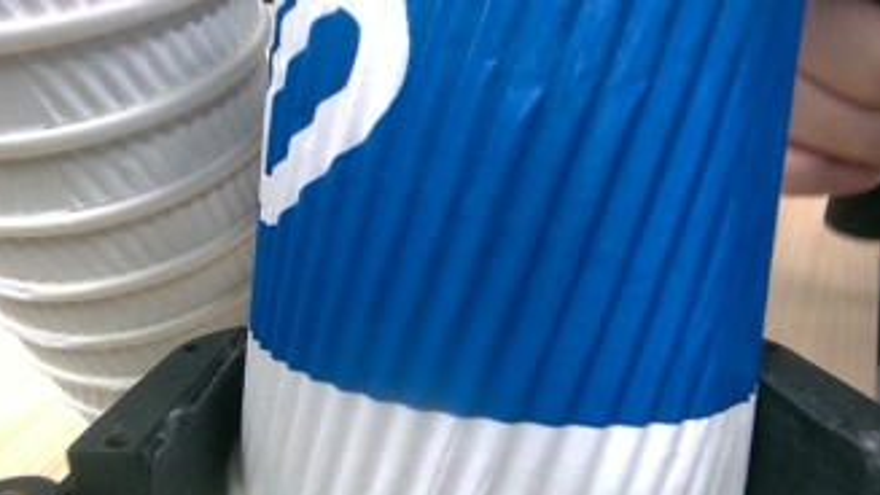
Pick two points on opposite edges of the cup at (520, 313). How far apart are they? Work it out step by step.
Actual size ≈ 6.0 cm
Endpoints: (253, 289), (759, 335)
Apparent size = √((759 - 253)² + (335 - 289)²) = 508 px
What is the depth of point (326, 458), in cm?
6.5
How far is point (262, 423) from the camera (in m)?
0.07
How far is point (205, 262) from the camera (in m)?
0.12
